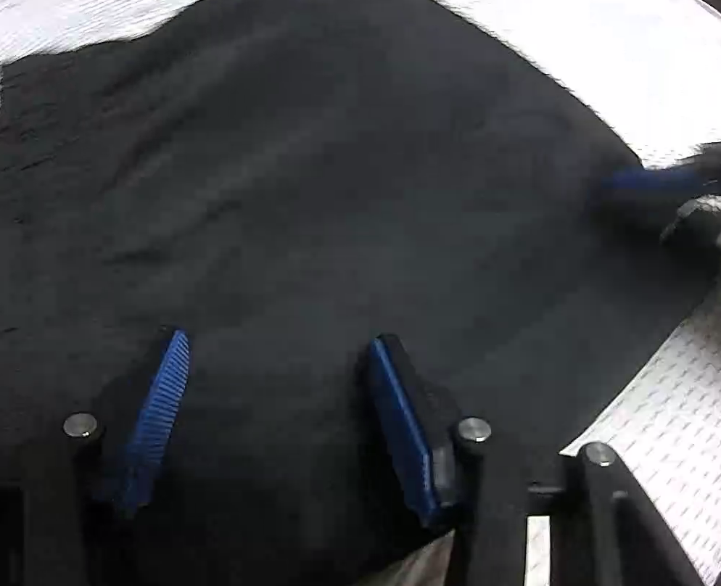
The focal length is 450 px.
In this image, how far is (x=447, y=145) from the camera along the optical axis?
0.176 meters

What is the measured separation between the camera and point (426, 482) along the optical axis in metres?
0.075

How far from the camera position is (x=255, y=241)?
5.40 inches

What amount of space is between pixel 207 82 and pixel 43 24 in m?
0.279

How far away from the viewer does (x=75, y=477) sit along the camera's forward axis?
59mm

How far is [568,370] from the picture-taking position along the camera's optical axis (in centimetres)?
14.4

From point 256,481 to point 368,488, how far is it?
2.9 centimetres

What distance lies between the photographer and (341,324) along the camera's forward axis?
0.132 meters

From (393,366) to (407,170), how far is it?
86mm

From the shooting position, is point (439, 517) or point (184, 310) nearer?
point (439, 517)

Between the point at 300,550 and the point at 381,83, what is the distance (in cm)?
17.8

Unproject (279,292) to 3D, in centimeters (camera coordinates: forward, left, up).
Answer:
(13.2, 2.4, 0.0)

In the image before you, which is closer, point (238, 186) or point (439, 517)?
point (439, 517)

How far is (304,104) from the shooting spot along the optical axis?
0.165m

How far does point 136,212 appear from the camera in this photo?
0.424ft

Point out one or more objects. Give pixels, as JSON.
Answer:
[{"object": "white mattress", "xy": [672, 436]}]

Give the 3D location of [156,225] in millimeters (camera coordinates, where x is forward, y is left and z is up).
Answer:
(129, 64, 21)

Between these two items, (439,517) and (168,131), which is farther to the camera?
(168,131)
